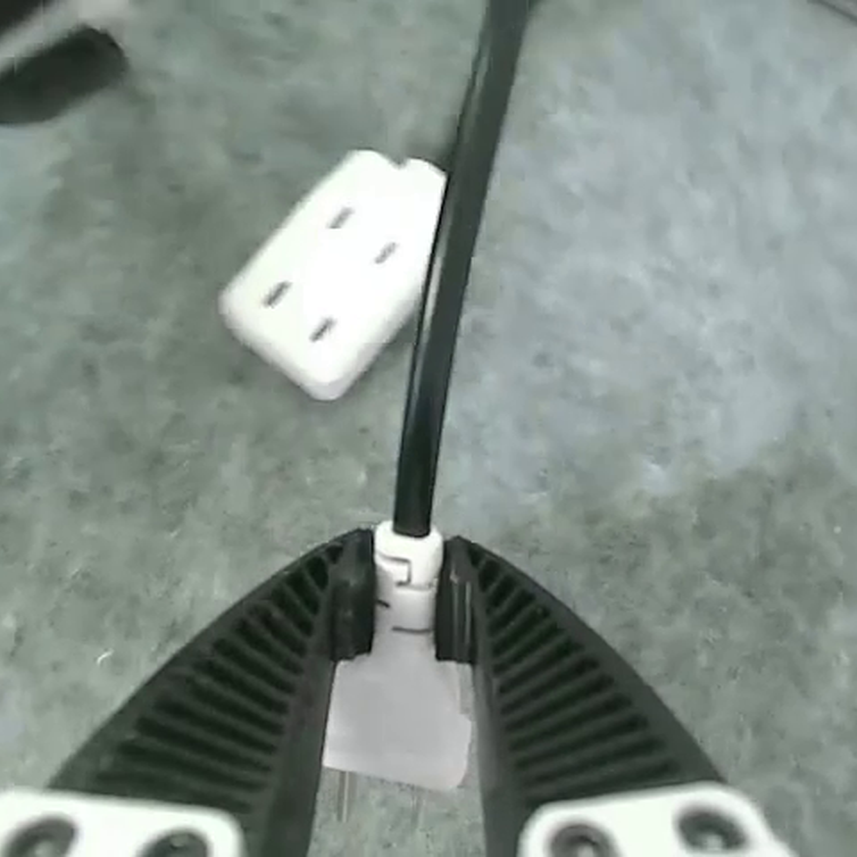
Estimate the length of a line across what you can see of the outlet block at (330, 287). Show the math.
Real span ≈ 5.9 cm
Edges: (268, 360), (435, 166)
Apparent span = √((435 − 268)² + (360 − 166)²) = 256 px
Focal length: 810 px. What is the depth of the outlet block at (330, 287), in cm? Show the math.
Distance = focal length × real span / apparent span = 810 × 5.9 / 256 = 18.7 cm
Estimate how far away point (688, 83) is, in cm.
20.5
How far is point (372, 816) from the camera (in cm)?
18.7
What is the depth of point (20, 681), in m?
0.184
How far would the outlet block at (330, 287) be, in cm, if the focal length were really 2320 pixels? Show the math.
Distance = focal length × real span / apparent span = 2320 × 5.9 / 256 = 53.5 cm
